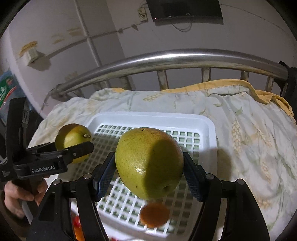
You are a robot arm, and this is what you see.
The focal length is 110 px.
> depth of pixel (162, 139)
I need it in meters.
Pixel (162, 139) appears at a camera distance of 0.088 m.
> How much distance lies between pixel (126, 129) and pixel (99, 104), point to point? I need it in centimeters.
A straight line from pixel (126, 129) to pixel (99, 104) would be 16.6 cm long.
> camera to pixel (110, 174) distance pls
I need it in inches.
Pixel (110, 174) has a depth from the camera of 3.4 in.
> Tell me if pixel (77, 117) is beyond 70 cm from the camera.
Nope.
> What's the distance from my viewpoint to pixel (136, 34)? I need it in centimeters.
Relative to the camera, pixel (136, 34) sits at a depth of 103.6 cm.
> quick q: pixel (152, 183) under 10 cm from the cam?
Yep.
